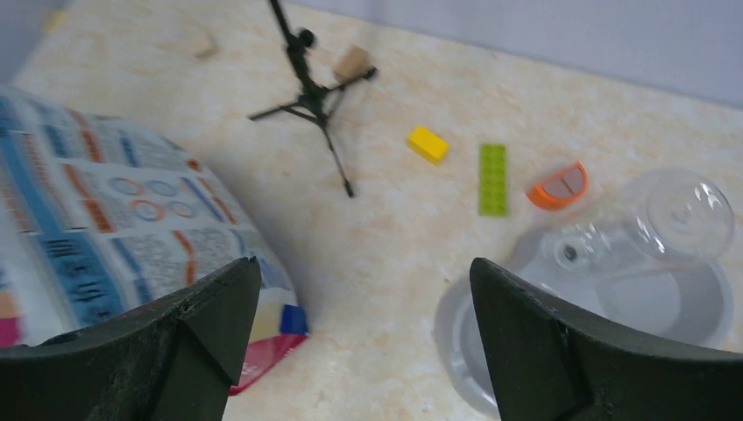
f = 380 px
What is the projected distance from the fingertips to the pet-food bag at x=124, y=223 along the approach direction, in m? About 0.091 meters.
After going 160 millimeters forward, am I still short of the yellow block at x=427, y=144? yes
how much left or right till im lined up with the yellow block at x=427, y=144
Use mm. It's 75 millimeters right.
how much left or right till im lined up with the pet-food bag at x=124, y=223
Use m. I'd say 0.176 meters left.
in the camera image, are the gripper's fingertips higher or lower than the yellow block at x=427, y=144 In the camera image, the gripper's fingertips appear lower than the yellow block at x=427, y=144.
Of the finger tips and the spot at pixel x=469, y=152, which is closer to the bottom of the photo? The finger tips are closer to the bottom edge than the spot at pixel x=469, y=152.
